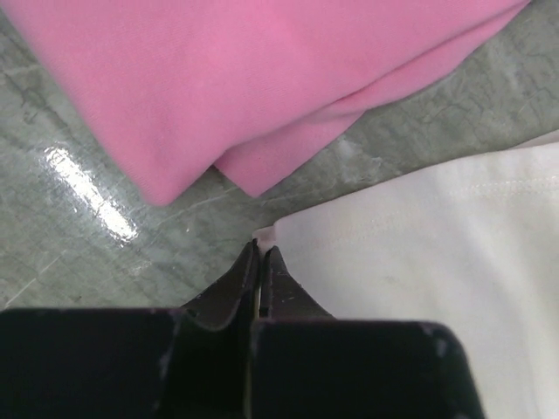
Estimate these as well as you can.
Question: Along the camera's optical axis, how much farther is pixel (271, 179) than pixel (155, 108) in centimetres?
Answer: 3.4

Question: Okay, pixel (403, 27) versus pixel (490, 235): which one's closer to the camera?
Answer: pixel (403, 27)

Question: Need depth of pixel (496, 83) from the camera. Answer in centimetres.
Answer: 15.8

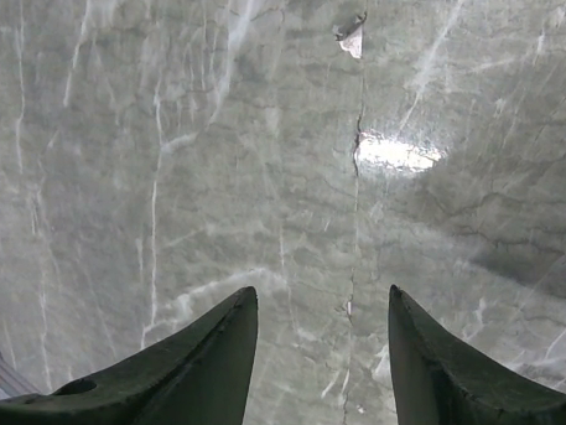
Question: Along the camera's optical axis, how much farther is pixel (87, 17) than pixel (414, 82) in centimetres?
Answer: 9.9

Question: Okay, pixel (368, 384) versus pixel (289, 62): which one's closer to the camera?
Answer: pixel (289, 62)

Question: Need depth of pixel (244, 105) from the camera. Answer in centimetres.
Answer: 19.9

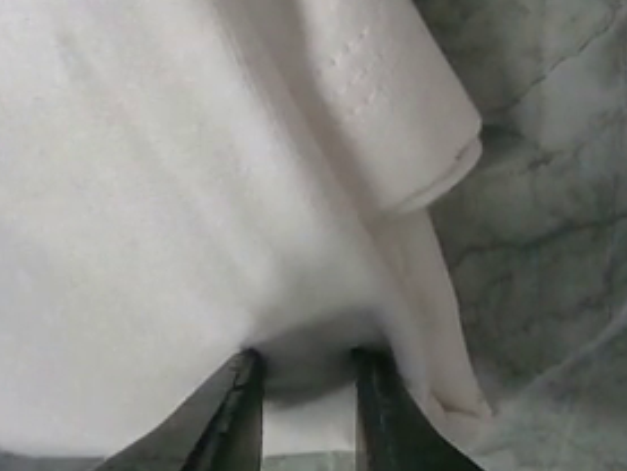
Question: Need depth of pixel (48, 204) from the camera. Answer in centimetres.
Answer: 14.1

